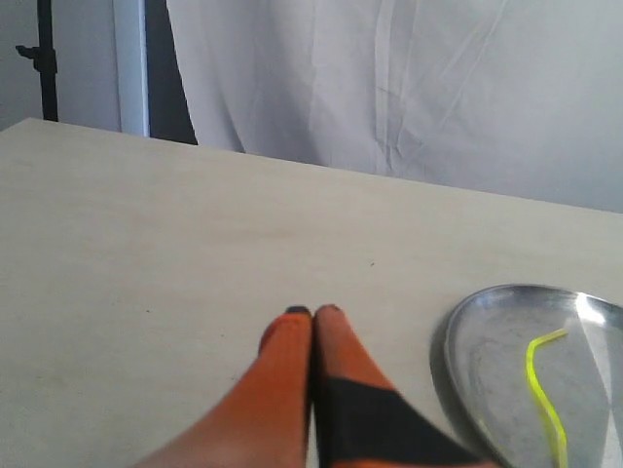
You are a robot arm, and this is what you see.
Q: Say how far the plate seen at (467, 335) is from the spot at pixel (400, 37). (Unit: cm) Round it. Leave out the unit.
A: 48
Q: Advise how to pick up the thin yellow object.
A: Pinch it gently near the middle.
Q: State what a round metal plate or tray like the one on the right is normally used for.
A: It is normally used for holding or serving items such as food.
Q: How distant is the dark stand seen at (44, 58) from the spot at pixel (530, 59)? (Unit: cm) Round it. Leave out the unit.
A: 75
Q: How far away does the dark stand seen at (44, 58) sit from the point where this was shot? (Unit: cm) Round it. Leave out the unit.
A: 77
Q: Guess how far the spot at pixel (529, 19) is from the lens. (Unit: cm) Round it. Leave out the unit.
A: 68
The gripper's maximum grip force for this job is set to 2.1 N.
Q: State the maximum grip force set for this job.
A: The maximum grip force is set to 2.1 N.
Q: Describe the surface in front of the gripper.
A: A pale, flat tabletop.
